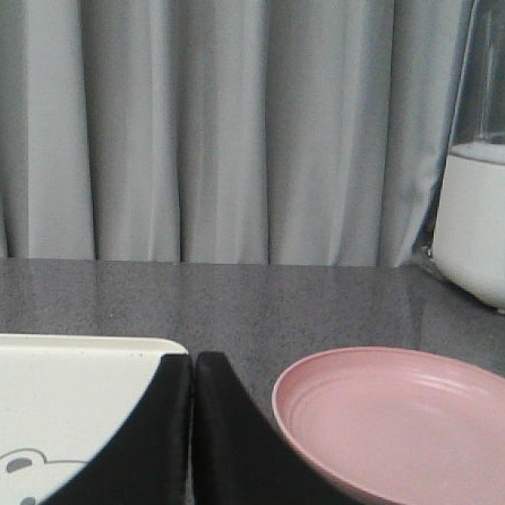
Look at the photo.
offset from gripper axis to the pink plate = 166 millimetres to the right, 193 millimetres down
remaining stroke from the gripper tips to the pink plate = 223 millimetres
